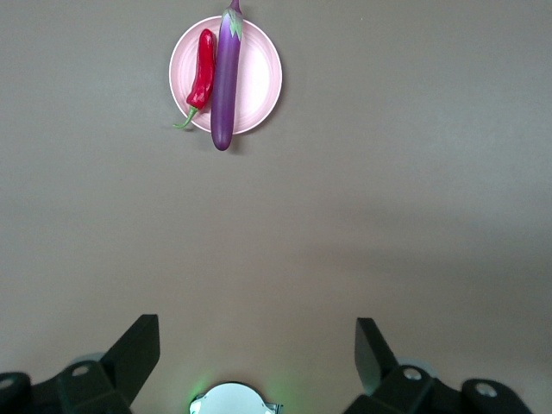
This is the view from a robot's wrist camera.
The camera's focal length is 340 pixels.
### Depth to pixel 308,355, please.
Around 28.1 in.

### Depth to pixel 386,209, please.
Around 25.5 in.

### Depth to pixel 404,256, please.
Around 26.2 in.

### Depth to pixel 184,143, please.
Around 24.8 in.

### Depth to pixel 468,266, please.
Around 26.3 in.

